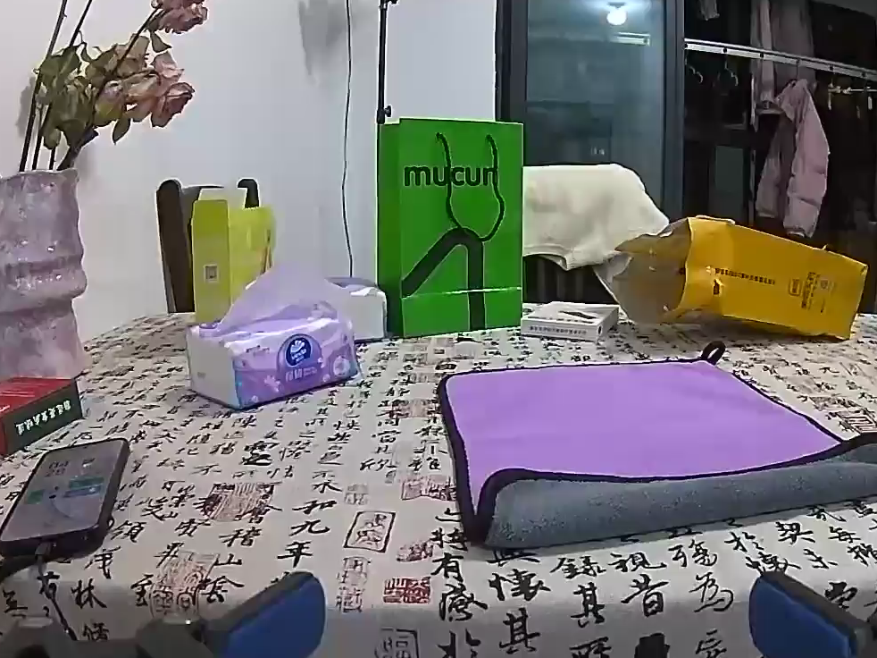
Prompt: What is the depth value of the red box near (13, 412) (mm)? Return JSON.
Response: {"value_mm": 430}

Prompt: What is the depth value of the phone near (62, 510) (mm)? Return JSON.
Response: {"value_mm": 325}

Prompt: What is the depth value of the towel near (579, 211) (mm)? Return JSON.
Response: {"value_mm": 1707}

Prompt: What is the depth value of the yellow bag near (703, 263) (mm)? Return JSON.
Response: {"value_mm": 729}

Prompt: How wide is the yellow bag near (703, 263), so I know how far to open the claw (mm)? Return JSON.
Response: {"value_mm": 112}

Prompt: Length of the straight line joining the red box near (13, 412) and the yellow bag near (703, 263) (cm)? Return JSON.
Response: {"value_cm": 71.3}

